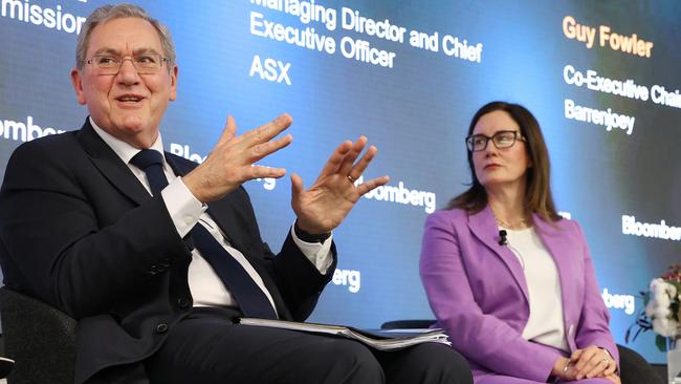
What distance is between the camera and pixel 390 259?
9.57m

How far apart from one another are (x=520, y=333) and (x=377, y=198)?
2516mm

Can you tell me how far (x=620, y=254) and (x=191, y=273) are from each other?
20.3 ft

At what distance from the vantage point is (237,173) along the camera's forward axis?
472 cm

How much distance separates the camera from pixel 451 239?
23.8 feet

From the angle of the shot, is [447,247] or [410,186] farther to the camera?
[410,186]

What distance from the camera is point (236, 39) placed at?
8.74 meters

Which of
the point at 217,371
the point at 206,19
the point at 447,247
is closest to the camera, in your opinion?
the point at 217,371

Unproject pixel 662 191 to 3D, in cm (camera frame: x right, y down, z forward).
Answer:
(174, 0, 1166)

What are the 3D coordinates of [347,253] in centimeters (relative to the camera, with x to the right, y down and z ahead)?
(3, 26, 924)

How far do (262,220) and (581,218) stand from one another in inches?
107

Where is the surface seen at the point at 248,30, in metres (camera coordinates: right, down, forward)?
(-0.37, -0.66, 8.82)

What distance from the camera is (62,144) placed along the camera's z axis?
17.4ft

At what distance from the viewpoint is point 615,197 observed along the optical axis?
11.3 meters

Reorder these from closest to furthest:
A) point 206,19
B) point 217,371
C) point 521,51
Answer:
1. point 217,371
2. point 206,19
3. point 521,51

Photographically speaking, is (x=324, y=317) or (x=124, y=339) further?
(x=324, y=317)

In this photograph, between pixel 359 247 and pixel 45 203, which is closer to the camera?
pixel 45 203

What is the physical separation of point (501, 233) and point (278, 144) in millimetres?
2637

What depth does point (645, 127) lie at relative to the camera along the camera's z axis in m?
11.7

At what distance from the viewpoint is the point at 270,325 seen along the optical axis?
4.88 meters

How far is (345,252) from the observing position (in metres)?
9.22

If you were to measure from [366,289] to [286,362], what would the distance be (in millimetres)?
4899

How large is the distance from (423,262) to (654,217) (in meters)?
4.42
